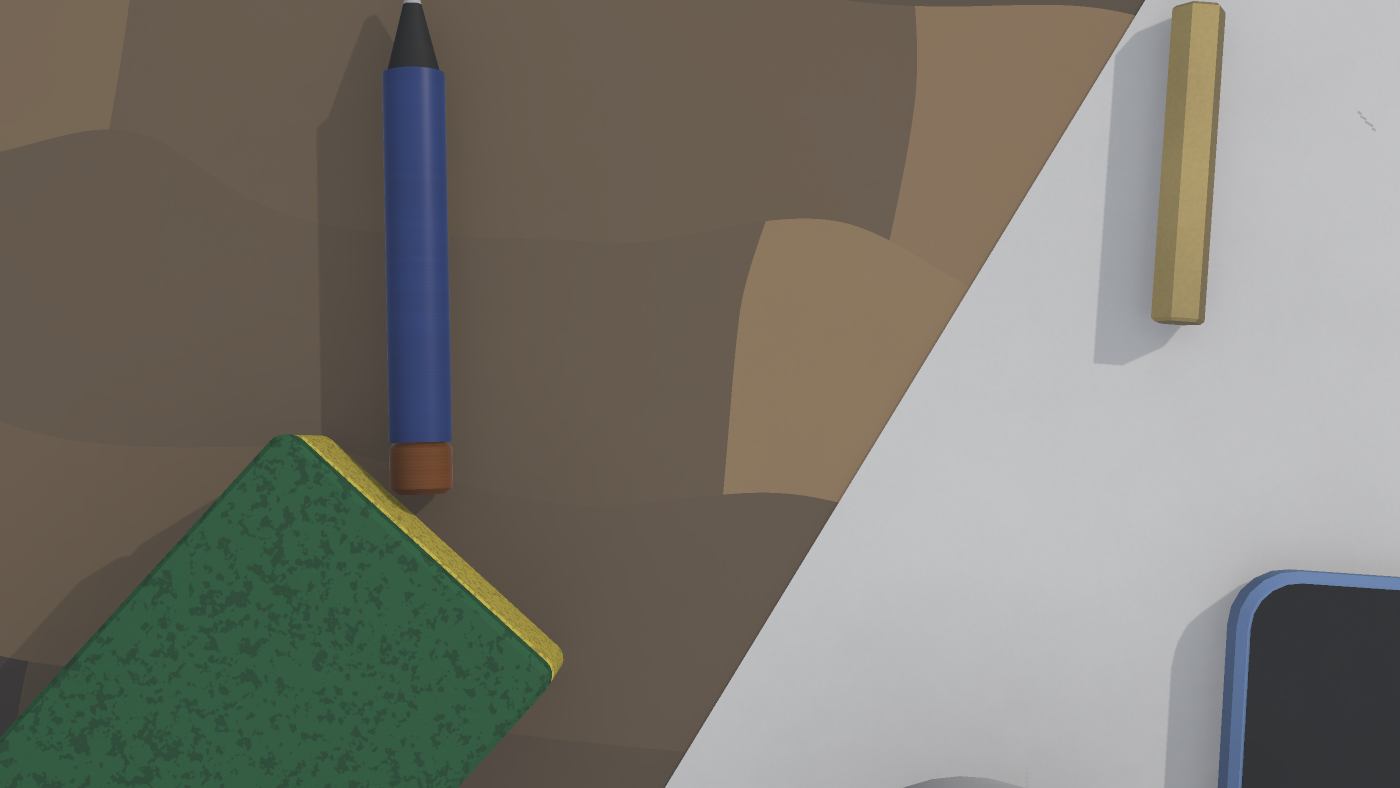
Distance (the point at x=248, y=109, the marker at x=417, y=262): 46 mm
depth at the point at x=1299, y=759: 278 mm
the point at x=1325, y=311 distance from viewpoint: 288 mm
